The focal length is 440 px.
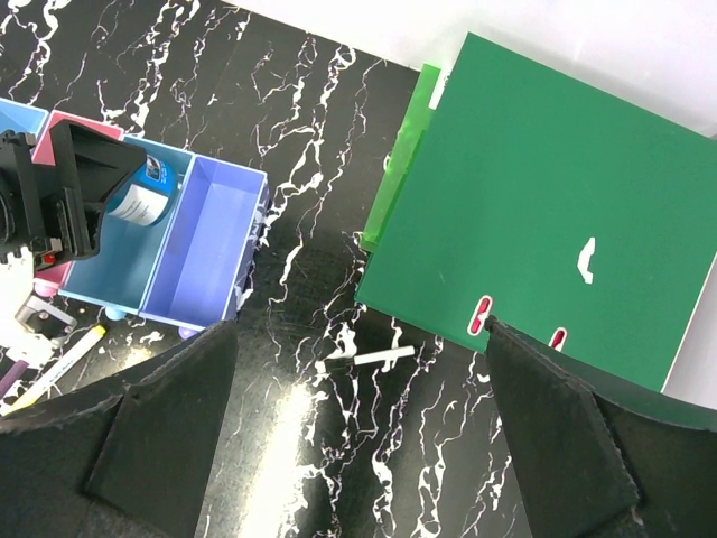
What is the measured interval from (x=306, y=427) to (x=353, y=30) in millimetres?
466

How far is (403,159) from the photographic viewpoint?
0.53 meters

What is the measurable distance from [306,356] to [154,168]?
0.24m

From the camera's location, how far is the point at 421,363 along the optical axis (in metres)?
0.49

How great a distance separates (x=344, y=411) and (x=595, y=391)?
0.42 meters

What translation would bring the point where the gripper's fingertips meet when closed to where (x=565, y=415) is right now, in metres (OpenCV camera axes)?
(0.044, 0.010, -0.058)

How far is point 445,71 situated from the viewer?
540mm

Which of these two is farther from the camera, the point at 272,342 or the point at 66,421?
the point at 272,342

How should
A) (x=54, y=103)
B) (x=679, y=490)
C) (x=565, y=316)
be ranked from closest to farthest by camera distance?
1. (x=679, y=490)
2. (x=565, y=316)
3. (x=54, y=103)

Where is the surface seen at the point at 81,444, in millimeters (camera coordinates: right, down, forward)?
(-45, 27, 69)

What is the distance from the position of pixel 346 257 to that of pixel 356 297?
0.309ft

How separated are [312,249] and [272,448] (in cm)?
22.0

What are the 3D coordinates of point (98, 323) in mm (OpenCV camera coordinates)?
(-285, 53, 469)

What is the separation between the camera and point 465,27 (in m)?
0.47

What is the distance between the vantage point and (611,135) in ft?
1.41

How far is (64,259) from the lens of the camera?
31.4cm

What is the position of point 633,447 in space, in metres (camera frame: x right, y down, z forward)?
(0.043, 0.027, 0.068)

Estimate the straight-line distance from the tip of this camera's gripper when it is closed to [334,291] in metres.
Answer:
0.35

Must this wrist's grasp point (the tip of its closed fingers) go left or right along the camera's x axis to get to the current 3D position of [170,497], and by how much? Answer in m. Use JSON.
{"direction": "left", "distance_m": 0.042}

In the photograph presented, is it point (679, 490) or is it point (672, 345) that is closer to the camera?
point (679, 490)

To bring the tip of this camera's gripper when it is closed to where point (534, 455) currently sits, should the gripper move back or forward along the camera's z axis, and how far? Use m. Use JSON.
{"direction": "back", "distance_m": 0.041}

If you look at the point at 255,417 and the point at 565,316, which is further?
the point at 255,417

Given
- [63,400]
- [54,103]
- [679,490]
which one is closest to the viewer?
[679,490]

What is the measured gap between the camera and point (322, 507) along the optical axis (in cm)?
45.7

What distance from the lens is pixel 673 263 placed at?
0.43 metres

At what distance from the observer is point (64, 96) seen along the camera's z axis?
510mm

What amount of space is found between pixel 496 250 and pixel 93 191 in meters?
0.35
